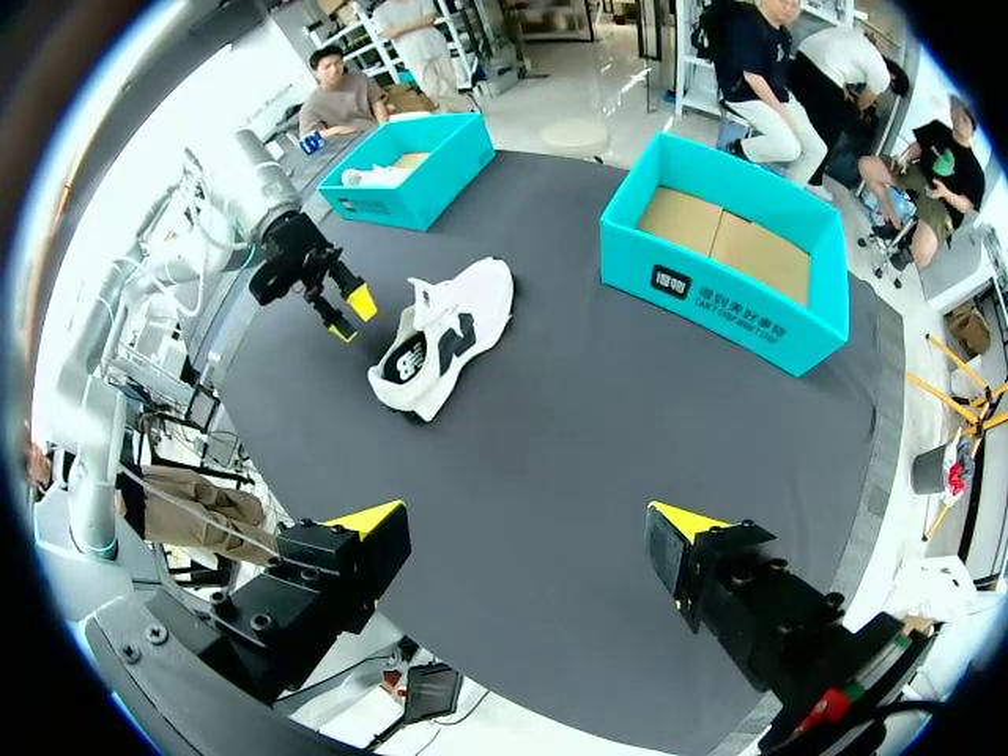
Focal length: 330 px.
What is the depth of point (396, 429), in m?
0.508
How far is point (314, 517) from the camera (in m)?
0.490
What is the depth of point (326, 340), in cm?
60.9
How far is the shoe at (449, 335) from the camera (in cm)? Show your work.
Actual size ≈ 13.5 cm
Edge pixels: (401, 314), (484, 350)
Apparent size = √((484 - 401)² + (350 - 314)²) = 90 px
Depth = focal length × actual size / apparent size = 330 × 13.5 / 90 = 49.5 cm
